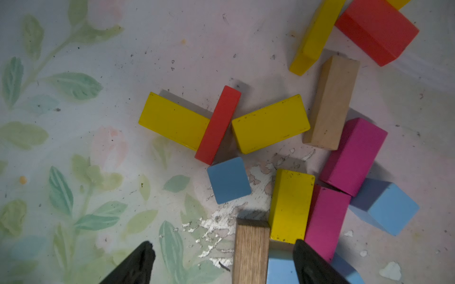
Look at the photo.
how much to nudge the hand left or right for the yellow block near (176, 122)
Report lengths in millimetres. left: 41 mm
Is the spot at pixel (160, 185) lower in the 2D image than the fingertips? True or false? false
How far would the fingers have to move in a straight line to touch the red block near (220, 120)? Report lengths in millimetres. about 83 mm
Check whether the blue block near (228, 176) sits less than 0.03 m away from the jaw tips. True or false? false
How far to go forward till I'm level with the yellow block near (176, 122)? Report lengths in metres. about 0.076 m
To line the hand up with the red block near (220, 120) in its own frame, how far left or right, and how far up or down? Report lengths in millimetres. left: 2 mm / up: 50 mm
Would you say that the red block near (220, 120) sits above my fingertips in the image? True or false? true
